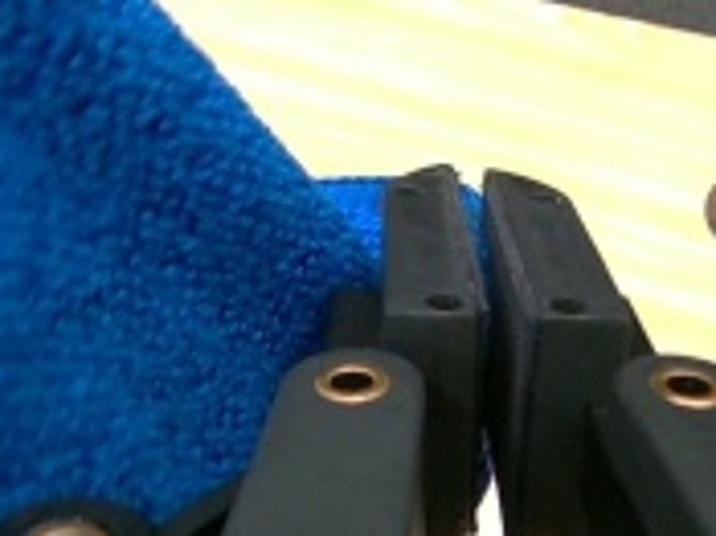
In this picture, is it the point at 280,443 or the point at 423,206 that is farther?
the point at 423,206

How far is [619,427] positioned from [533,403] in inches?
0.43

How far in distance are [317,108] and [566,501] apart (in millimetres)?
251

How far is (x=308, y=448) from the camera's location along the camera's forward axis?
0.211 ft

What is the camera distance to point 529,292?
0.081m

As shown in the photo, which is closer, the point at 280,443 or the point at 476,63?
the point at 280,443

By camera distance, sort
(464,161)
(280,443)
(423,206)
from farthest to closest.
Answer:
(464,161) > (423,206) > (280,443)

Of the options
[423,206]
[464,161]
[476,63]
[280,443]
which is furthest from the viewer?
[476,63]

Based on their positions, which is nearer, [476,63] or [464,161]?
[464,161]

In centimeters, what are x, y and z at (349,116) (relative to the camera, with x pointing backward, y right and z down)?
(-31.2, -0.3, -5.4)

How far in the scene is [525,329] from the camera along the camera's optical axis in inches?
3.07

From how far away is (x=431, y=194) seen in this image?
0.110 metres

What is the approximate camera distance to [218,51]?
1.145 feet

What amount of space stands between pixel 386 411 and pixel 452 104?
0.835 feet

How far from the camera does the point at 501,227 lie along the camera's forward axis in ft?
0.313

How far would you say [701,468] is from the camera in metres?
0.061

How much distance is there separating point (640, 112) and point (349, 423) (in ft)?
0.852

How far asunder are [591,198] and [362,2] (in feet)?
0.472

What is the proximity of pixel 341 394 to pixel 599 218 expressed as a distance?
0.212 m

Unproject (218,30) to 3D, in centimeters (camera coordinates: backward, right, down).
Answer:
(-35.8, -5.6, -9.7)

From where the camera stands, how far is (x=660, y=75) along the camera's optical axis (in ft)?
1.020

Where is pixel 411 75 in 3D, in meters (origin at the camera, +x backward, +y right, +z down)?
(-0.326, 0.020, -0.071)

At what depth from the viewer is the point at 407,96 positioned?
0.317 m
